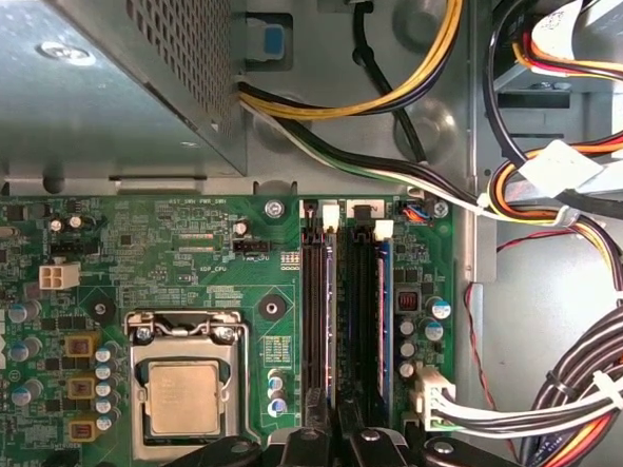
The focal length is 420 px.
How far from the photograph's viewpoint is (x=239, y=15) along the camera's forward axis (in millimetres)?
177

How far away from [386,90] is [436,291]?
95mm

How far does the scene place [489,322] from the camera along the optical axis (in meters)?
0.204

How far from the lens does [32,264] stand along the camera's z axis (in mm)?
183

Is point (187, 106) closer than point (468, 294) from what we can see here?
Yes

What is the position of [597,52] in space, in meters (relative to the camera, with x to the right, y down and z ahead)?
(0.100, -0.063, 0.146)

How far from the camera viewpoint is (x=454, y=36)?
131 millimetres

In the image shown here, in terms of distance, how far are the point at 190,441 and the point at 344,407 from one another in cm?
8.9

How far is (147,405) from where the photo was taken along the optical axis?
0.592ft

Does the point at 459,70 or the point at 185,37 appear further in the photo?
the point at 459,70

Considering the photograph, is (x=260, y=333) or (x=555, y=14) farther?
(x=260, y=333)

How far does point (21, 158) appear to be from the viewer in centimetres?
13.9

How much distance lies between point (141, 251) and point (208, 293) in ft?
0.115

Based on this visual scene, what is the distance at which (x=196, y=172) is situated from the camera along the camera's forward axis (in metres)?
0.176

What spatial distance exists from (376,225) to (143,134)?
0.310ft

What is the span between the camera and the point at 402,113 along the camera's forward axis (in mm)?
195

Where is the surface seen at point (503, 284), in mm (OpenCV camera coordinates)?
(94, 25, 204)

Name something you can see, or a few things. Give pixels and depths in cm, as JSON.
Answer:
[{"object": "blank white tag", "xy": [556, 170], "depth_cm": 11.6}, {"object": "silver processor", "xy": [185, 395], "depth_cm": 18.0}, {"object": "green motherboard", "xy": [182, 246], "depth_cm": 18.5}]
